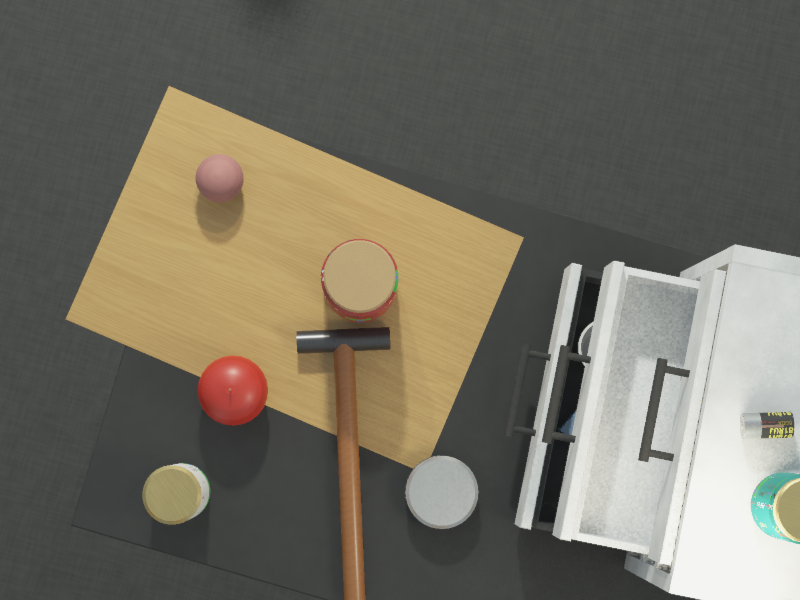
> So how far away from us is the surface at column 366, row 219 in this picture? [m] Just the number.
2.20
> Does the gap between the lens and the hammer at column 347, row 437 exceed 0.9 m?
yes
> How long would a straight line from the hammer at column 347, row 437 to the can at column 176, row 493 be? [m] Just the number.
0.22
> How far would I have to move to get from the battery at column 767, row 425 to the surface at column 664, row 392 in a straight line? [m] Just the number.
0.24
